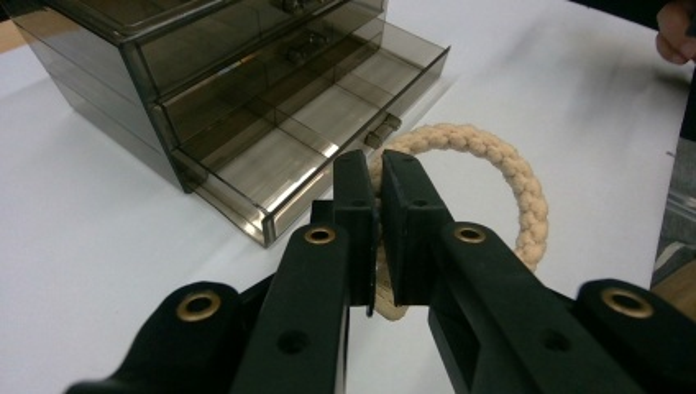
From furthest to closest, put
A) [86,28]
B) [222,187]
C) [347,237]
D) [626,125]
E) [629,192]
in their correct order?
[626,125] → [629,192] → [222,187] → [86,28] → [347,237]

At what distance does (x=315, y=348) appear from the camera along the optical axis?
0.048 meters

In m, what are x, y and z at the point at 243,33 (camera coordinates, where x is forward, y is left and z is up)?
(0.200, 0.059, 0.092)

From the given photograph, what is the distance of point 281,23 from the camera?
221 mm

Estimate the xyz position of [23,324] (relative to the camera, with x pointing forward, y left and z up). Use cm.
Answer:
(17.8, 16.3, -6.4)

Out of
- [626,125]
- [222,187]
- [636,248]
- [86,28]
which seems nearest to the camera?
[86,28]

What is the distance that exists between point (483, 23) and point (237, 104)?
1.012ft

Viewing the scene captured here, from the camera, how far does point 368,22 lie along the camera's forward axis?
12.06 inches

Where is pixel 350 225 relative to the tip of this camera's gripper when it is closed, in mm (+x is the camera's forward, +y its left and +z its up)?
(-35, 9, -4)

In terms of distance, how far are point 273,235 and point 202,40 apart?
11.0cm

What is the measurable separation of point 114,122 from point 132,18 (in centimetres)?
8.6

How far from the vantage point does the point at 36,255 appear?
20.0cm

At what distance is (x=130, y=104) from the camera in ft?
0.595

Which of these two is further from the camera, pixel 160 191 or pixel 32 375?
pixel 160 191

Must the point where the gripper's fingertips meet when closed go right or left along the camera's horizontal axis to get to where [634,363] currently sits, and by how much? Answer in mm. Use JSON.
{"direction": "right", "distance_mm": 30}

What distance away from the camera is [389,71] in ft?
1.071

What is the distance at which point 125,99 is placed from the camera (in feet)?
0.595

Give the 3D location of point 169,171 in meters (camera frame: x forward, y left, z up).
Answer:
(0.217, 0.109, 0.016)

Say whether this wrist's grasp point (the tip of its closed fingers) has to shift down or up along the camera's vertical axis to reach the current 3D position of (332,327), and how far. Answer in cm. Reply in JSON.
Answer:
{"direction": "down", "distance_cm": 1.7}

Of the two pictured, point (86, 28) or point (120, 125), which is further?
point (120, 125)

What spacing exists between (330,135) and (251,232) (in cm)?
9.9

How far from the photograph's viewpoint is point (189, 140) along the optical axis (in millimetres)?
207

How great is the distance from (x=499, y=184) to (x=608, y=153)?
0.105m

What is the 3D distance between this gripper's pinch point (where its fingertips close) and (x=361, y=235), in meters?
0.035

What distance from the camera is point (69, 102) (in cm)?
26.0

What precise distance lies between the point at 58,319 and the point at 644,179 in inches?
15.29
